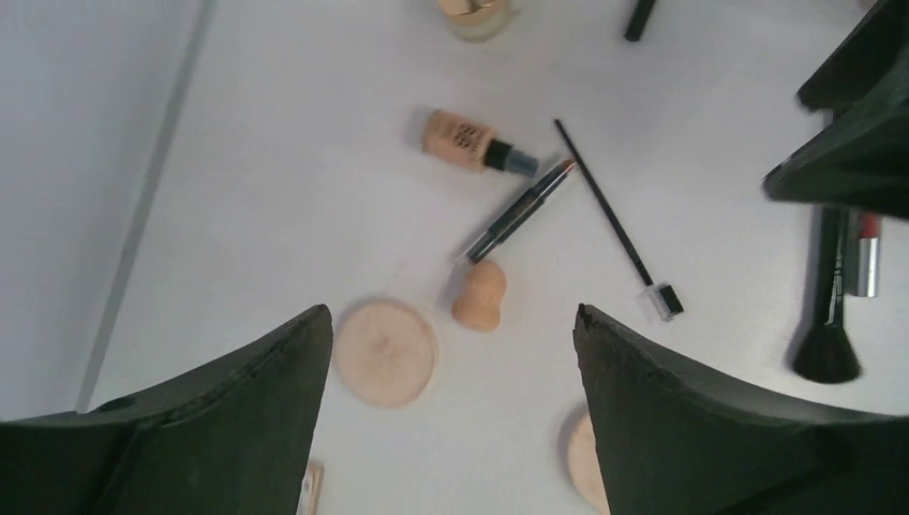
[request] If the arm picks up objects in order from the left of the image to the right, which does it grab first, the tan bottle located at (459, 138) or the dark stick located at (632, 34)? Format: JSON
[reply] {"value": "the tan bottle"}
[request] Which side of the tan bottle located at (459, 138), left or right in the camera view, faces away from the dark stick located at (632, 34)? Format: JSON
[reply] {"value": "left"}
